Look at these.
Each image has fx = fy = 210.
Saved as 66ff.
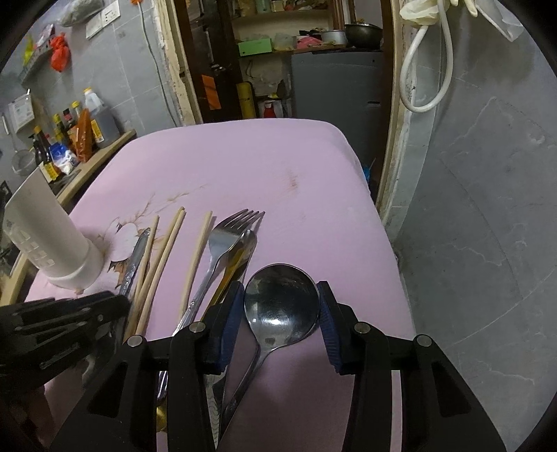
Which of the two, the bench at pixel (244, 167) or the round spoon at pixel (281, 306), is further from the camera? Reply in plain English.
The bench is more distant.
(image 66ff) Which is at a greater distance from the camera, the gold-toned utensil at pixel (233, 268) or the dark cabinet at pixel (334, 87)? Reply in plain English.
That's the dark cabinet.
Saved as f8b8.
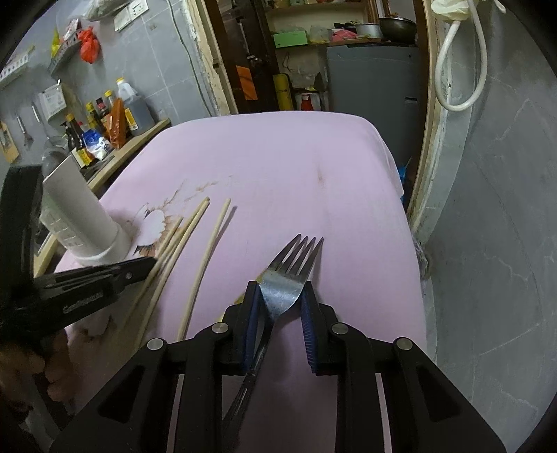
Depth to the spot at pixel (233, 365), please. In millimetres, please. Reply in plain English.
That's 64 mm.
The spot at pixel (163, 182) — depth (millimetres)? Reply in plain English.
Roughly 274 mm.
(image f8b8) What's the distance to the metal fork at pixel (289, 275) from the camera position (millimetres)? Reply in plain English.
Somewhere near 130 mm.
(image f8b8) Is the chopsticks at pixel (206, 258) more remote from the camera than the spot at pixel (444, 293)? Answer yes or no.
No.
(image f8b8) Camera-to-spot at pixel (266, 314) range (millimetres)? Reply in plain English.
Somewhere near 116 mm.
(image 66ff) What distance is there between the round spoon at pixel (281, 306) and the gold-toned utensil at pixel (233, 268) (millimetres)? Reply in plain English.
Estimated: 54 mm.
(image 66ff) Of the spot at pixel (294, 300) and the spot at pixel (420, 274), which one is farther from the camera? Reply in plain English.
My answer is the spot at pixel (420, 274).
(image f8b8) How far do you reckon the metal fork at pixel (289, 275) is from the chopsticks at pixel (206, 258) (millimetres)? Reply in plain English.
roughly 76 mm
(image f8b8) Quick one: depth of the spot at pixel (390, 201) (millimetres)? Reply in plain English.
173 mm or so.
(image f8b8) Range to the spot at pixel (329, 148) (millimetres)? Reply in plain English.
239 mm or so.
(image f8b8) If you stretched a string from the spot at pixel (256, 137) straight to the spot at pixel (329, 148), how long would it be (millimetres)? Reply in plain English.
Estimated: 118 mm.
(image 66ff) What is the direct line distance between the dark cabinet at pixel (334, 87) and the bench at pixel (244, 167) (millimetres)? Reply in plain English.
It comes to 858 mm.
